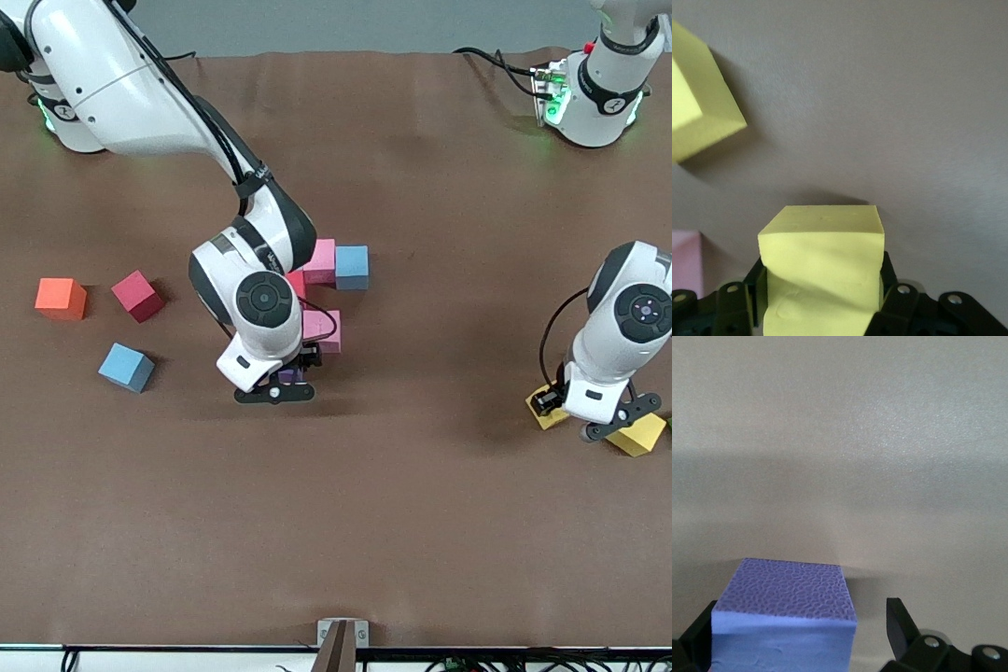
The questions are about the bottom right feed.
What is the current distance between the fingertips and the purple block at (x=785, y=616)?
2.1in
